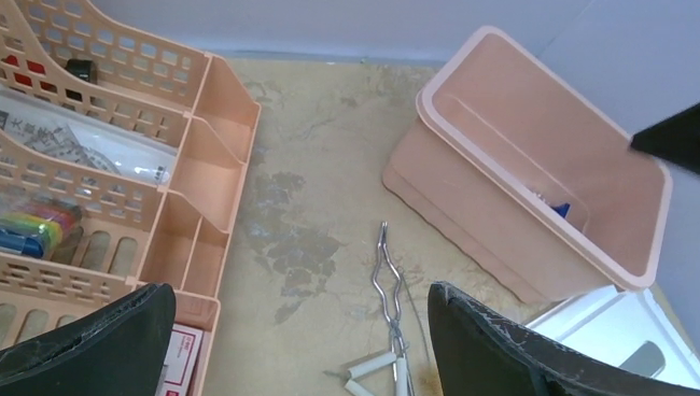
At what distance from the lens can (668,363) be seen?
23.41 inches

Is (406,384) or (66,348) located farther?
(406,384)

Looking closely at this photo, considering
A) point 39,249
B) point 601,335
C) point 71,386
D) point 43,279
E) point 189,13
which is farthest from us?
point 601,335

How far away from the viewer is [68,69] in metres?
0.431

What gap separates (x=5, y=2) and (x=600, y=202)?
660 mm

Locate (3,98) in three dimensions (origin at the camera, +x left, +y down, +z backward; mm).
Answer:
(296, -85, -378)

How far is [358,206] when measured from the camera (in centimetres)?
54.2

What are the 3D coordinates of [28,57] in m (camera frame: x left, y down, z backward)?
(0.258, -0.113, -0.358)

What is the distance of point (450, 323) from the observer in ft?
0.405

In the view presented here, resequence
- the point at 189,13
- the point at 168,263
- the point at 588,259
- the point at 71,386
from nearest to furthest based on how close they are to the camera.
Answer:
the point at 71,386, the point at 168,263, the point at 588,259, the point at 189,13

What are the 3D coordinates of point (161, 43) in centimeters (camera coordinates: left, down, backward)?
(18.2, -14.8, -43.7)

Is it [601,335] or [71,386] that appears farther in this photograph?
[601,335]

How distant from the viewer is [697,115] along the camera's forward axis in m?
0.294

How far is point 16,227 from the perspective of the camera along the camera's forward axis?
300mm

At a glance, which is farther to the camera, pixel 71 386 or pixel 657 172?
pixel 657 172

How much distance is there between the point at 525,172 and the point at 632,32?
29.4 centimetres

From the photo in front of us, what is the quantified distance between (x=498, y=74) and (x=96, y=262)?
50.4cm

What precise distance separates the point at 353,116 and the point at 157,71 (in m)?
0.248

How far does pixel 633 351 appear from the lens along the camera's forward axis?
0.580 m

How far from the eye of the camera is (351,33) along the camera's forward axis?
65.2cm

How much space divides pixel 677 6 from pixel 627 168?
0.883ft

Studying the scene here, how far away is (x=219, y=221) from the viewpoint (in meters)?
0.432

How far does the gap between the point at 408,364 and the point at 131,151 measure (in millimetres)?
338
